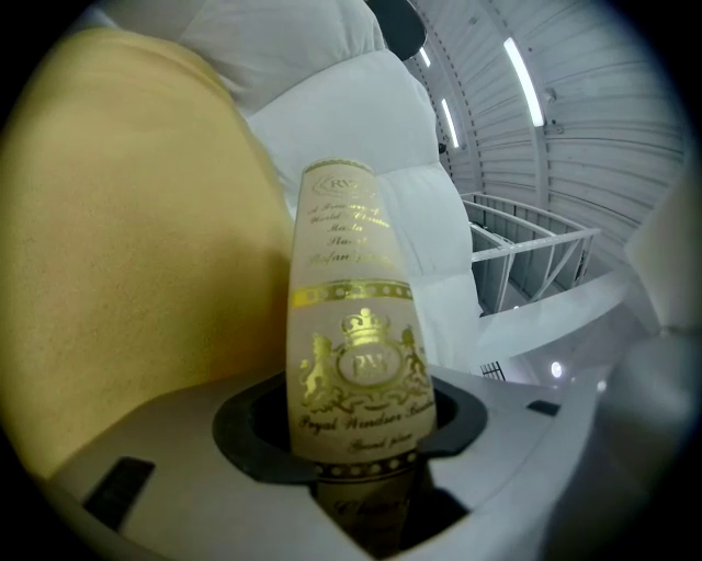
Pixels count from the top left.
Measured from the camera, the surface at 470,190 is 3.65 m away.
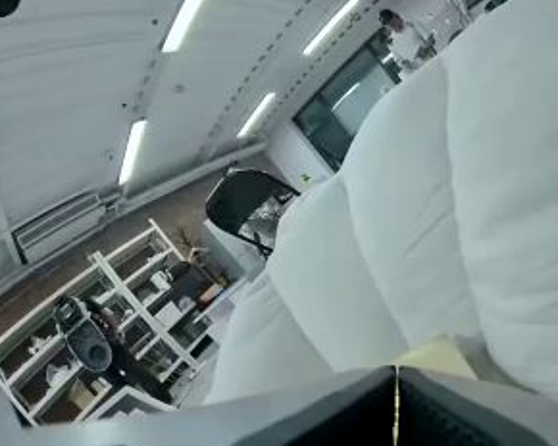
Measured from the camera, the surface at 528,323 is 0.16 m away.
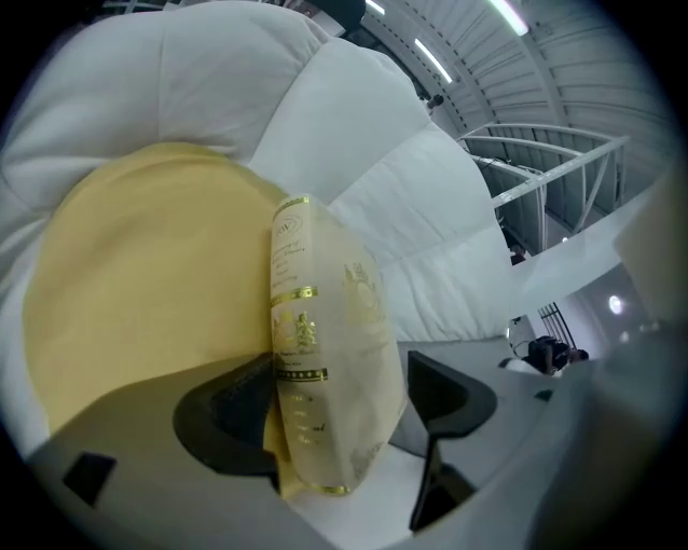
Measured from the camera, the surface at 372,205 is 0.26 m away.
